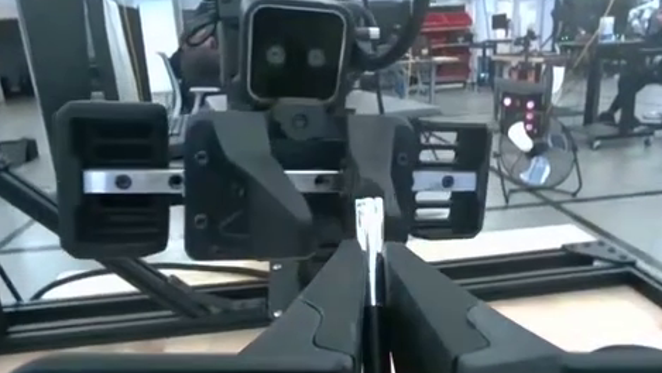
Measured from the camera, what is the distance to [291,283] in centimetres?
50.1

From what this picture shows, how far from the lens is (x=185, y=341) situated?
482 mm

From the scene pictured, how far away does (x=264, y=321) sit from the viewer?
1.629ft

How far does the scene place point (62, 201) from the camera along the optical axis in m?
0.181

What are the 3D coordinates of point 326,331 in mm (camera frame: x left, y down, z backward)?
(1, 20, -64)

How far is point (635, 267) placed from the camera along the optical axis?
54.5 centimetres

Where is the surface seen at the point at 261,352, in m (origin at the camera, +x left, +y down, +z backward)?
(0.009, 0.021, -0.057)

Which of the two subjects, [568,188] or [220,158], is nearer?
[220,158]

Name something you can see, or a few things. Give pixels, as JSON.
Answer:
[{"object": "slim makeup brush", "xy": [369, 252]}]

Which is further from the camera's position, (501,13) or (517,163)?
(501,13)

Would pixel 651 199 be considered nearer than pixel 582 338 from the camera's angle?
No

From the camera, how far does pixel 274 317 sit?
475 mm

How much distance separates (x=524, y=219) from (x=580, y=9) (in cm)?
238.8

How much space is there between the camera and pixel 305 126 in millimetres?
203

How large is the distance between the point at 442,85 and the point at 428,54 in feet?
1.056

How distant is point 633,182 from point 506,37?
177.4cm

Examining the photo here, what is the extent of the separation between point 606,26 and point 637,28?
0.270 m

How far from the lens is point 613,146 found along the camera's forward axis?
414.6 centimetres
